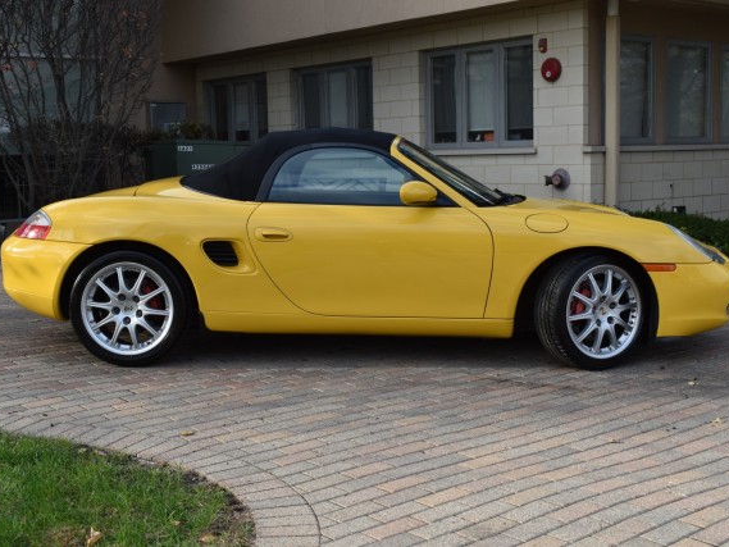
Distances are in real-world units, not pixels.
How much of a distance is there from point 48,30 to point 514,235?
7.72 meters

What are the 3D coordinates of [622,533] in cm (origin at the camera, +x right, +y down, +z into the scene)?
(94, 95, 361)

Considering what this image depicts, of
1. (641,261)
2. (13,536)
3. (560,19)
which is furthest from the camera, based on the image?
(560,19)

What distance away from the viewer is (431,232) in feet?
20.1

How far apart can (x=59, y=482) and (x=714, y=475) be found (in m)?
2.75

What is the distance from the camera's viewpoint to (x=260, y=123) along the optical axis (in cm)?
1666

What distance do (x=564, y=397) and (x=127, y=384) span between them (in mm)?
2535

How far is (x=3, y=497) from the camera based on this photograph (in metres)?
3.83

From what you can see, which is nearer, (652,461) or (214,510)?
(214,510)

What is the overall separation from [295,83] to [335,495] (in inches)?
489

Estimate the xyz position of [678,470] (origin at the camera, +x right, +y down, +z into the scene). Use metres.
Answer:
(1.37, 0.86, 4.33)

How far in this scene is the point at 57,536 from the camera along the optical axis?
11.5 feet

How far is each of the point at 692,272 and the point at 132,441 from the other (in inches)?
141

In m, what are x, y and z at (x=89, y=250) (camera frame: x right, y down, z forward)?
(-1.74, -0.15, 6.25)

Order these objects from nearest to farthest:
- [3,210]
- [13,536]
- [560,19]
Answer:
[13,536]
[560,19]
[3,210]

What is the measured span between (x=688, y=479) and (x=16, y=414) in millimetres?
3311

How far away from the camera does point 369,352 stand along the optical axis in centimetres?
677

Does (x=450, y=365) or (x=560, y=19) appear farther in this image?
(x=560, y=19)

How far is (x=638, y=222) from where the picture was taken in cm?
635

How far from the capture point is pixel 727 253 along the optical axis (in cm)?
989

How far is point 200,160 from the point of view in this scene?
13.6m

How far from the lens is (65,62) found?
12.2m

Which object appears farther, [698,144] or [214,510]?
[698,144]
